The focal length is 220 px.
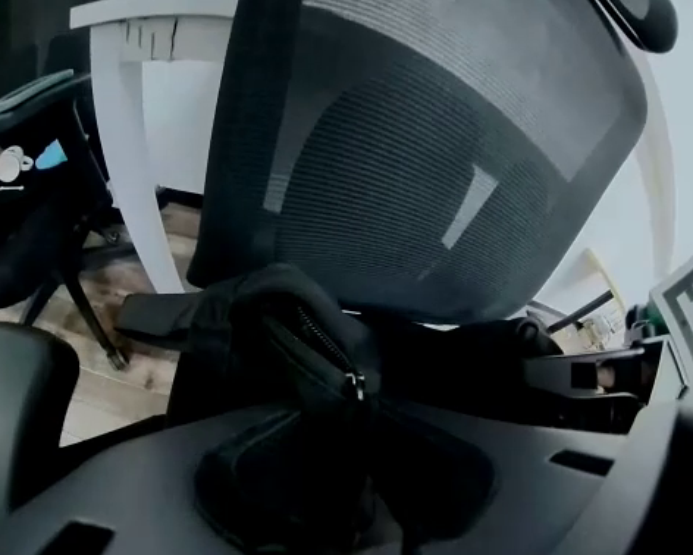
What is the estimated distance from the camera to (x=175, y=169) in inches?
29.85

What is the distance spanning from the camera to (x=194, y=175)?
0.824m

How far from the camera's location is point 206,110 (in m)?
0.603

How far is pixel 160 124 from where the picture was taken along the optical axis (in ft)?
1.840

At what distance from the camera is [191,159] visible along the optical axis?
74.7 centimetres
